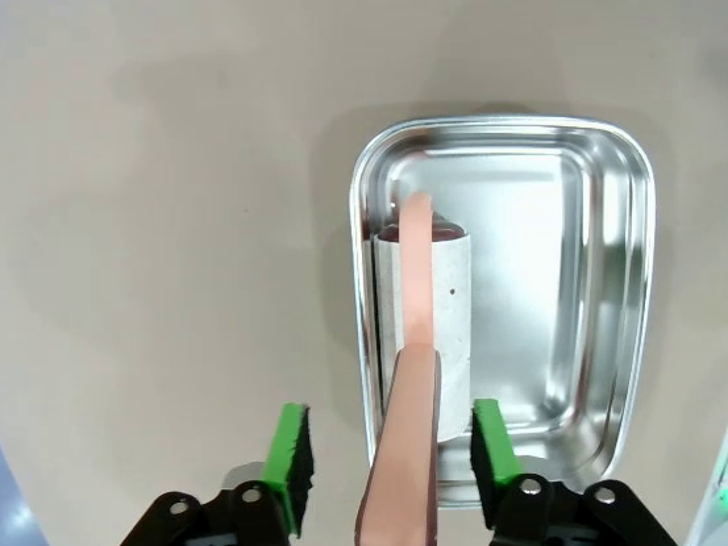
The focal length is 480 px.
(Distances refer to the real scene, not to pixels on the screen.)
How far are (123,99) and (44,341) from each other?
178mm

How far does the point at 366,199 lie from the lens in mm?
191

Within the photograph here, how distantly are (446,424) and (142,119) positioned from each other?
0.23 m

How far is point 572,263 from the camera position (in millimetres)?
238

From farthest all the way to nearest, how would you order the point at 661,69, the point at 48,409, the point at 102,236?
the point at 48,409 → the point at 102,236 → the point at 661,69

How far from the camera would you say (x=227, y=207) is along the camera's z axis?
0.25 metres

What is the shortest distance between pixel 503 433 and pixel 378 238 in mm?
105

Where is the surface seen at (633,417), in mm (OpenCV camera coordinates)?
(170, 90, 258)

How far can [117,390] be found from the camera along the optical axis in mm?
288

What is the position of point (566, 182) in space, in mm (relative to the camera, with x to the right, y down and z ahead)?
(103, -48, 227)

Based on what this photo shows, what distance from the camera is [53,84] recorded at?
0.24m

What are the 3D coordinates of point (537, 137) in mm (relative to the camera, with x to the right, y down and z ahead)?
(82, -66, 212)

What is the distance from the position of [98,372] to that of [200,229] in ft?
0.43

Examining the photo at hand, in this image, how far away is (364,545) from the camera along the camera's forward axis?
91mm

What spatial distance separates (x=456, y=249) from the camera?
0.658 feet

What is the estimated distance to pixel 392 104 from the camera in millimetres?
229

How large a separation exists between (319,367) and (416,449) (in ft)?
0.50

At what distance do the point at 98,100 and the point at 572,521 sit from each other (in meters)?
0.30

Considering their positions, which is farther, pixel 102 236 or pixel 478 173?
pixel 102 236

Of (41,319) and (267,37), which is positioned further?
(41,319)

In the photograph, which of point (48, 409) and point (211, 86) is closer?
point (211, 86)

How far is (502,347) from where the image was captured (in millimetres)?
254

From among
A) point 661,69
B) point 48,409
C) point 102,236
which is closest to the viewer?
point 661,69
